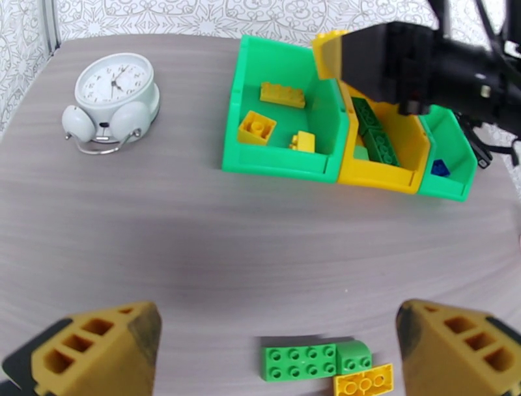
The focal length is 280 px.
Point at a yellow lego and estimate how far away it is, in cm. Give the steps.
Pixel: (277, 94)
Endpoints: (260, 90), (304, 99)
Span in pixels = √((304 − 260)² + (99 − 90)²) = 45 px
Physical span ≈ 6.2 cm
Distance from the camera = focal length × physical span ÷ span in pixels = 280 × 6.2 ÷ 45 = 38.6 cm
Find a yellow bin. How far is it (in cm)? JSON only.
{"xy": [406, 132], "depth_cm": 33.2}
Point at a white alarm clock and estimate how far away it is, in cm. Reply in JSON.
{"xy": [114, 110], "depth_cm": 23.8}
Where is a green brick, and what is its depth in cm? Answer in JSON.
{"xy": [288, 363], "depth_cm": 18.9}
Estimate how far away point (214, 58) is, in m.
0.391
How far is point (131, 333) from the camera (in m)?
0.069
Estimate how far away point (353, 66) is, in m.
0.181
